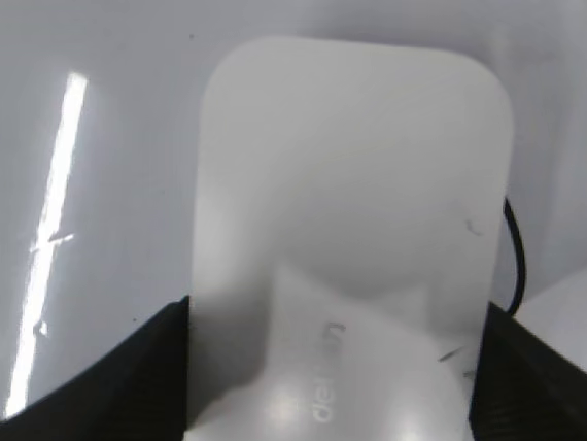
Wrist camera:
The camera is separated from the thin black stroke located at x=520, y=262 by 127 mm.
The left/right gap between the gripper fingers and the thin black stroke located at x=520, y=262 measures 49 mm to the right.
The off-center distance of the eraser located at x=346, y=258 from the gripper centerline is 4 mm to the right.
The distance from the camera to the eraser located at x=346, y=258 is 99 mm.
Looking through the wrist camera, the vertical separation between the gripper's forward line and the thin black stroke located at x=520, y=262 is 13 mm up.
